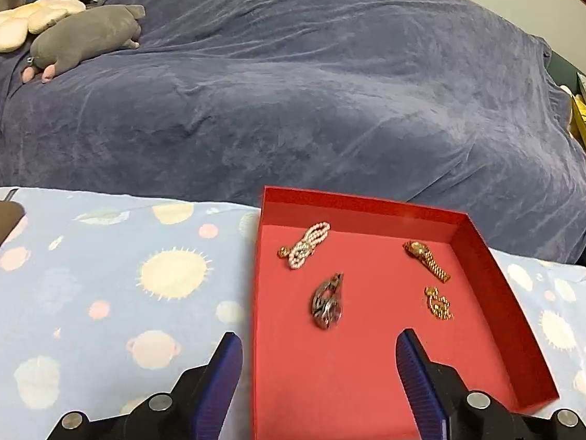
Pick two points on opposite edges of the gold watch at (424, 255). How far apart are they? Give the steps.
Real size ≈ 6.4 cm
Edge pixels: (407, 241), (450, 277)
Apparent size = sqrt((450 - 407)^2 + (277 - 241)^2) = 56 px
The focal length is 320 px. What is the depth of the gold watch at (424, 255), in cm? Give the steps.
Depth = focal length * real size / apparent size = 320 * 6.4 / 56 = 36.6 cm
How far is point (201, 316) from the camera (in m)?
0.25
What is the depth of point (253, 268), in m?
0.30
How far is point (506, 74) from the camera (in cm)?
101.9
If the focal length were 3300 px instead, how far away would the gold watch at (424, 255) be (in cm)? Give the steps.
Depth = focal length * real size / apparent size = 3300 * 6.4 / 56 = 377.1 cm
